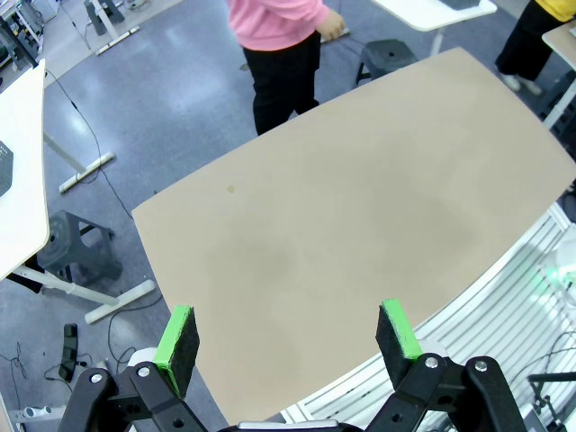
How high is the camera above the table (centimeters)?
Approximately 68.1 cm
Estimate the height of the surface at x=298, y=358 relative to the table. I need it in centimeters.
Approximately 0.0 cm
